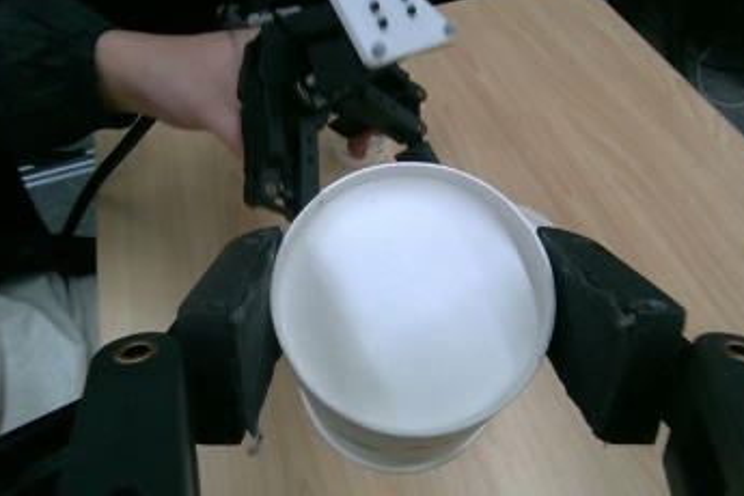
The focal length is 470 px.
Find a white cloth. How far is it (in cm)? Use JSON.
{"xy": [3, 339], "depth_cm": 33.0}
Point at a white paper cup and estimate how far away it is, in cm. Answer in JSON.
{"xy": [412, 296], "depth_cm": 8.5}
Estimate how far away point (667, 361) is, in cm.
7.0
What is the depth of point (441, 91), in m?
0.488
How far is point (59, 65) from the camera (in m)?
0.268
